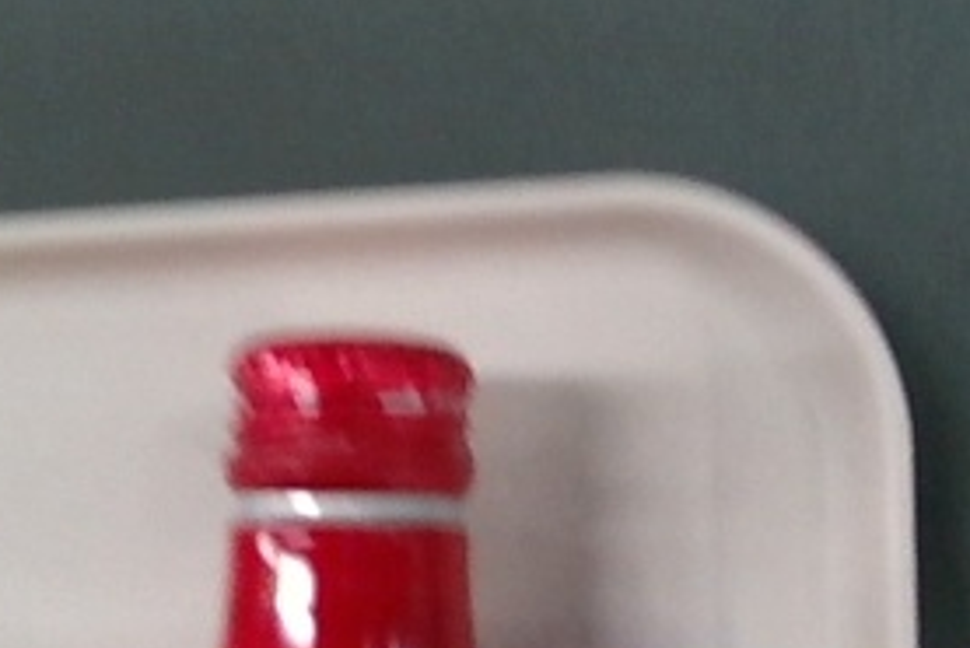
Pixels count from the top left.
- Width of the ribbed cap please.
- 18 mm
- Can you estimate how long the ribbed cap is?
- 26 mm
